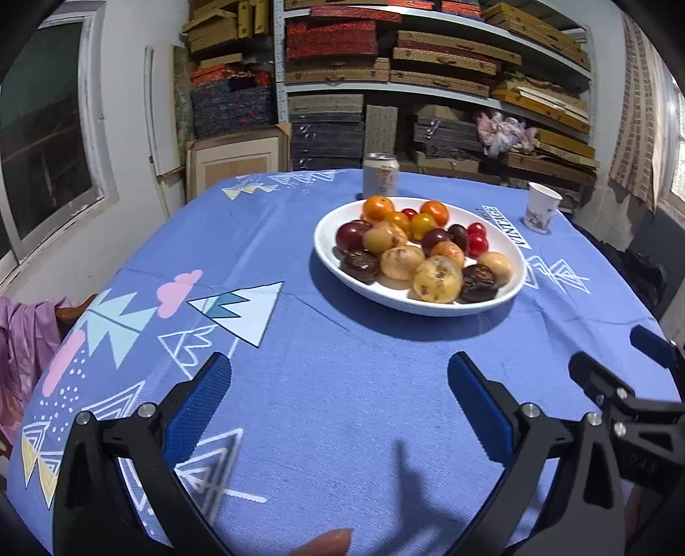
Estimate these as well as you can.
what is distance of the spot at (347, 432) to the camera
15.8 cm.
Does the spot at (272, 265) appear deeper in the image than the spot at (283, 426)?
Yes.
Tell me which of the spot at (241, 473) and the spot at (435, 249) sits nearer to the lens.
The spot at (241, 473).
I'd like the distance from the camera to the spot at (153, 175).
111.3 cm.
